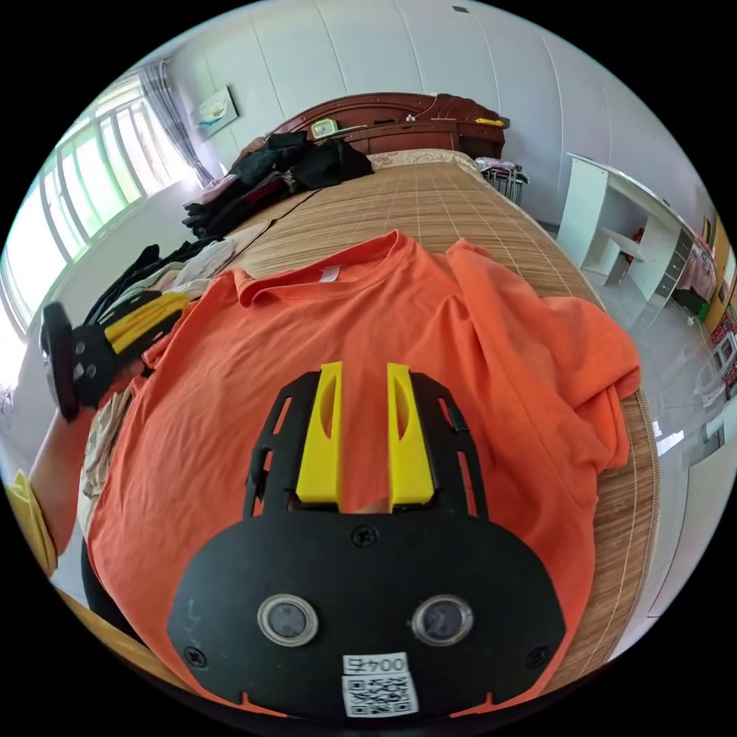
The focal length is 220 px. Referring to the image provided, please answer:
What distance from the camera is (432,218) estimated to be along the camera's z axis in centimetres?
40.3

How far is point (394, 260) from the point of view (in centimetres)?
29.8

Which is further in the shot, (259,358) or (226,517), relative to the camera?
(259,358)

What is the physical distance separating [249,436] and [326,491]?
179 mm

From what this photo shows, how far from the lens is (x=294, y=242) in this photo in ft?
1.56

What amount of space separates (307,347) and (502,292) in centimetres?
21.2

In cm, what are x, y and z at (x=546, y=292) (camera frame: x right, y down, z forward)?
(24.3, -11.4, 22.5)

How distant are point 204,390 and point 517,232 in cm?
62.2

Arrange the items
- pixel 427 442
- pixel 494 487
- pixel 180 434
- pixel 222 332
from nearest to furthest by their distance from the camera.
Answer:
pixel 427 442 → pixel 494 487 → pixel 180 434 → pixel 222 332

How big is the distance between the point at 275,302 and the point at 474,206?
0.55 metres

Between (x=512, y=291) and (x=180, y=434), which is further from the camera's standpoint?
(x=180, y=434)

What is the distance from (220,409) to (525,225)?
660mm

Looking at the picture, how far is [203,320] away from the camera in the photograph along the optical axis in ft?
1.07

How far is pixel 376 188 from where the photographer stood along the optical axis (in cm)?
69.2

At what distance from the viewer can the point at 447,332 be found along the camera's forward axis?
0.706 feet

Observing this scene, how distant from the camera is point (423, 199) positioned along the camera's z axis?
50.7cm

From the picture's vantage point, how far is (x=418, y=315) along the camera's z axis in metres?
0.24

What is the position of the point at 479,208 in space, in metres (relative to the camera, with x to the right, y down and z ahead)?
(0.280, -0.429, 0.415)

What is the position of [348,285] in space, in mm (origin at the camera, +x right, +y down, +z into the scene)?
(-33, -129, 296)

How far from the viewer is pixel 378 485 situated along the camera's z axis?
152mm

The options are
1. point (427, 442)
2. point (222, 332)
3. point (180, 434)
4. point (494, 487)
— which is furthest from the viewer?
point (222, 332)

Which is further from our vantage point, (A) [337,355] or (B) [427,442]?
(A) [337,355]

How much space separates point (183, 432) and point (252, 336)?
0.545 feet
